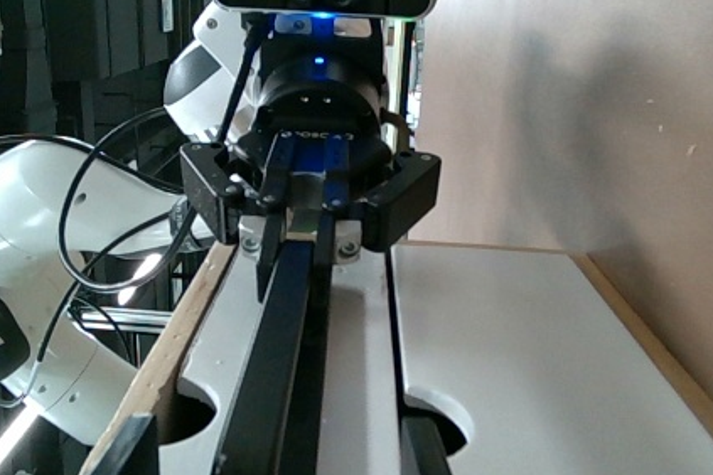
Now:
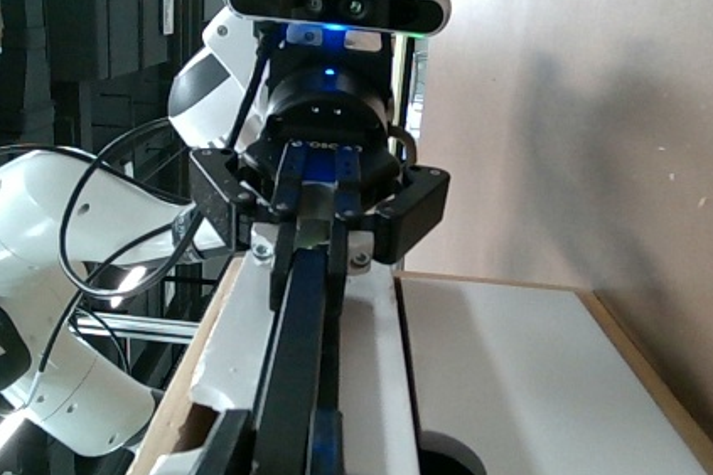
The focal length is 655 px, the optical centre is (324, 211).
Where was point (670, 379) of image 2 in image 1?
[664, 335]
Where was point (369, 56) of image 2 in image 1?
moved
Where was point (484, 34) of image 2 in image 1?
[477, 17]
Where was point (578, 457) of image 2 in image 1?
[568, 409]
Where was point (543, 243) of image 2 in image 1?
[539, 212]
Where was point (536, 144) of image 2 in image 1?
[530, 113]
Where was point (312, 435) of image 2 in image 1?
moved
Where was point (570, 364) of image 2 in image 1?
[562, 322]
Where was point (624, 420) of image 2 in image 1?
[616, 373]
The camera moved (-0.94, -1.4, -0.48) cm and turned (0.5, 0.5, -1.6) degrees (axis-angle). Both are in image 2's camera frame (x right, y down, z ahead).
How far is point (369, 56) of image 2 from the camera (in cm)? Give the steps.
Match in image 1: it moved, so can't triangulate
Depth by eye ~ 31.6 cm
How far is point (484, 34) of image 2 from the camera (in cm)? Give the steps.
Match in image 1: (477, 17)
Lens distortion: small
Corrected for the turn = (477, 17) rotated by (-0.5, -0.5, 1.6) degrees = (476, 28)
Parallax in x = 476 - 484 = -8 px, too small to triangulate
Depth by eye ~ 77.0 cm
